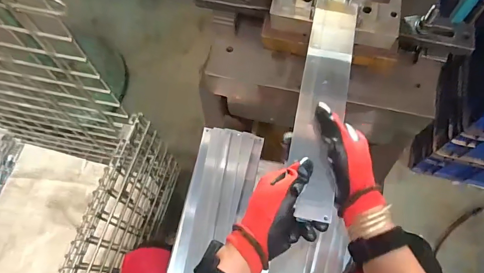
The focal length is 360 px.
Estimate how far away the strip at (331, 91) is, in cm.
46.4
